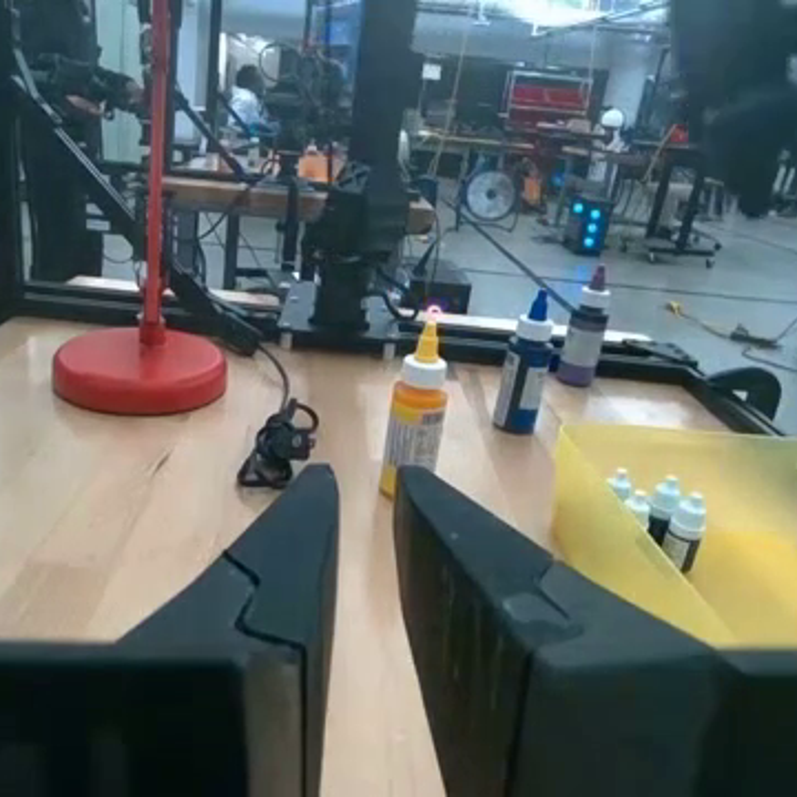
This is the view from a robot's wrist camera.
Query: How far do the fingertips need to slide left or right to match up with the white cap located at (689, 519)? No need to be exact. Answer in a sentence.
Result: For the fingers to line up with the white cap located at (689, 519), the hand should shift 22 cm right.
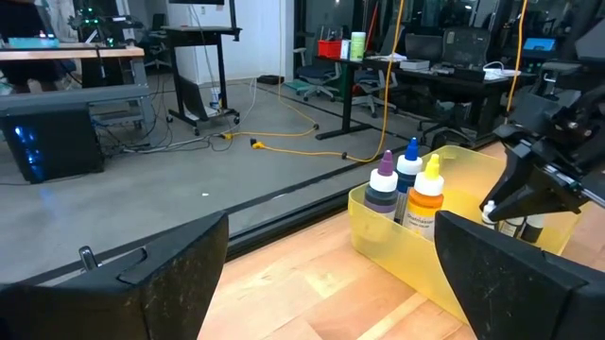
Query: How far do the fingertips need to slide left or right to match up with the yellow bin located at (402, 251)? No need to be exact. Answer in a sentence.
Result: For the fingers to line up with the yellow bin located at (402, 251), the hand should shift 8 cm right.
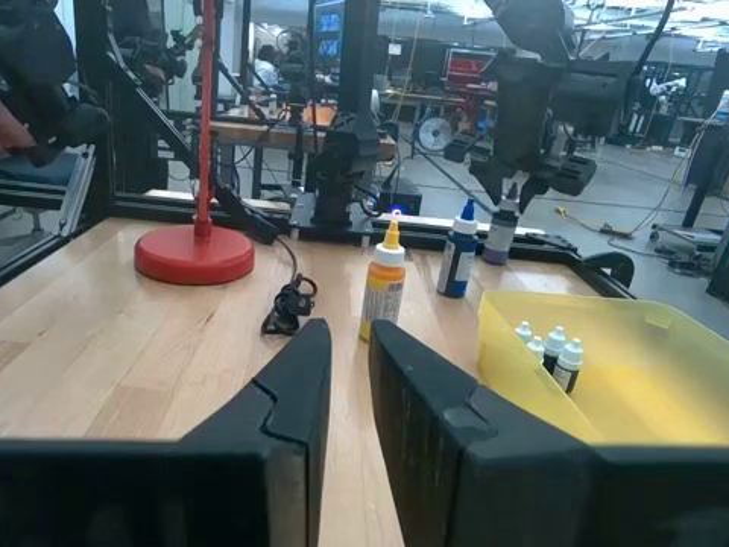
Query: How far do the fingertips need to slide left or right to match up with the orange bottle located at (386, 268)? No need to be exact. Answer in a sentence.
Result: For the fingers to line up with the orange bottle located at (386, 268), the hand should shift 6 cm right.
